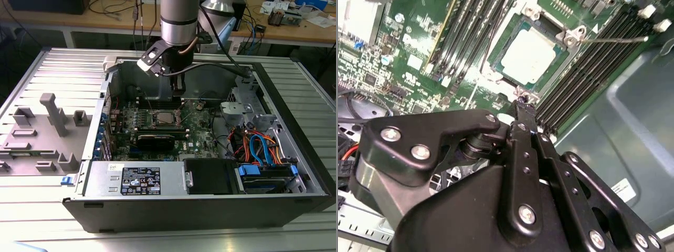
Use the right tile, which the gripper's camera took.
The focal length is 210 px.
**Question:** Before I pick it up, is the cpu at pixel (529, 50) wider than 8 cm?
**Answer:** No

